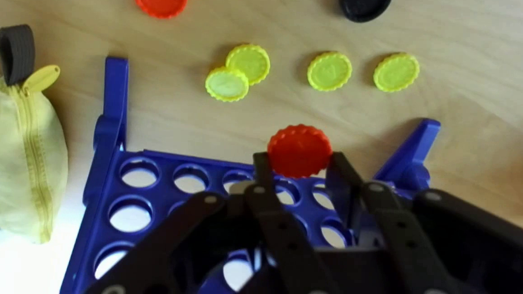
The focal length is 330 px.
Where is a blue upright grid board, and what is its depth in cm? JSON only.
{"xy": [105, 162], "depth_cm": 22.7}
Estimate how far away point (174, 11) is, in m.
0.208
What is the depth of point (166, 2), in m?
0.205
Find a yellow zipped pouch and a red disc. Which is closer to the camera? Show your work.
Yellow zipped pouch: at (7, 158), depth: about 24.8 cm
Red disc: at (300, 151), depth: about 16.6 cm
Compare the depths: 16.6 < 24.8
Answer: red disc
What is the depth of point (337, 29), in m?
0.229
